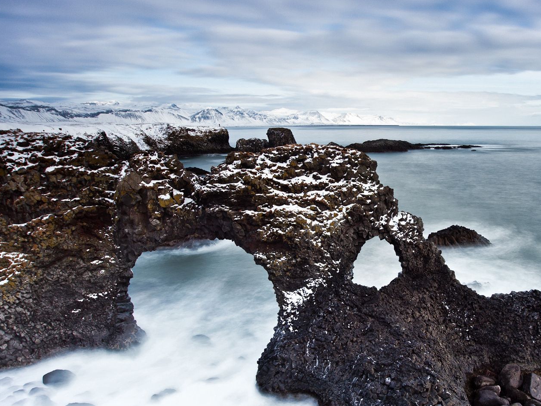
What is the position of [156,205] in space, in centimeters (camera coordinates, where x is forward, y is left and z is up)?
(944, 251, -7)

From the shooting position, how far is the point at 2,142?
32.0ft

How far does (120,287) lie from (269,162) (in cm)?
461

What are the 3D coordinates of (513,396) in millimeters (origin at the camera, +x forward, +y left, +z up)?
(7502, -4519, -3602)

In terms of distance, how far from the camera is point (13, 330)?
9269 millimetres

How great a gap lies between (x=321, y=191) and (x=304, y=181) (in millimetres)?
442

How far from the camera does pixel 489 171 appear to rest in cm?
4142

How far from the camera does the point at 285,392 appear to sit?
8.18 metres

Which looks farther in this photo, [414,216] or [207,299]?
[207,299]

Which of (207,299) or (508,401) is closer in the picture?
(508,401)

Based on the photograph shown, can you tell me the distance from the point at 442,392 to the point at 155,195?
22.5 ft

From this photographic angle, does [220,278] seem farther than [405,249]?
Yes

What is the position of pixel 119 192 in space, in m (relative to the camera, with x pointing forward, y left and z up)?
(9.45, 3.31, 0.23)

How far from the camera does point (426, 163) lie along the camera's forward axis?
46293 mm

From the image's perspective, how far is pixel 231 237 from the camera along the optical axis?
32.1 feet

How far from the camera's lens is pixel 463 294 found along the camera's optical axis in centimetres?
937

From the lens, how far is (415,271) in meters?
9.71

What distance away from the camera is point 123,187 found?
9.25 meters

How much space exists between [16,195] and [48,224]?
2.96ft

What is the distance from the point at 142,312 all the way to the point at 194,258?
5.06 metres

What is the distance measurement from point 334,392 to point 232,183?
480 centimetres

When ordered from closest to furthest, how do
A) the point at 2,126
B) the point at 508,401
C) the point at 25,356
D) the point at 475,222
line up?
1. the point at 508,401
2. the point at 25,356
3. the point at 2,126
4. the point at 475,222

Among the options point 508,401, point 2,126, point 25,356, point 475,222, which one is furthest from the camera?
point 475,222
